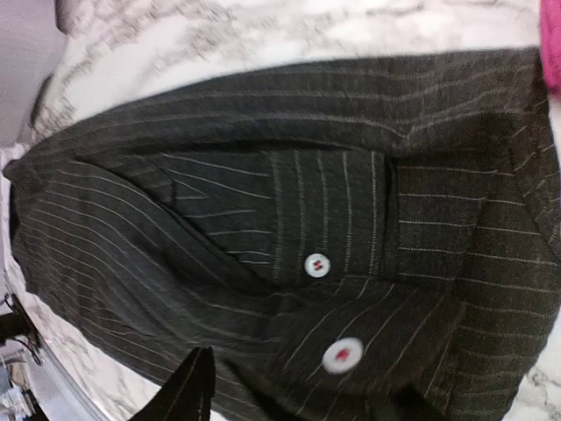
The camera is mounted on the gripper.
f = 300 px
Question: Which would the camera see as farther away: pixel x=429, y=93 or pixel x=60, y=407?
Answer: pixel x=60, y=407

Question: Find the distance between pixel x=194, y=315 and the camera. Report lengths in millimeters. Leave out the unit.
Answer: 164

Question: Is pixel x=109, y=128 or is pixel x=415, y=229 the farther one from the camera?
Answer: pixel x=109, y=128

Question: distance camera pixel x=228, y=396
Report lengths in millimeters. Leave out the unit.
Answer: 178

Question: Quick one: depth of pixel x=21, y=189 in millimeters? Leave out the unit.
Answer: 333

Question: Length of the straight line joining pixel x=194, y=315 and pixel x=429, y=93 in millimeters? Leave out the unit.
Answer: 167

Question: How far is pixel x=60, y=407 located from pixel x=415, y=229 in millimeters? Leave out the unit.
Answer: 821

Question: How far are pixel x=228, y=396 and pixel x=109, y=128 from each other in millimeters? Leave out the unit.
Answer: 217

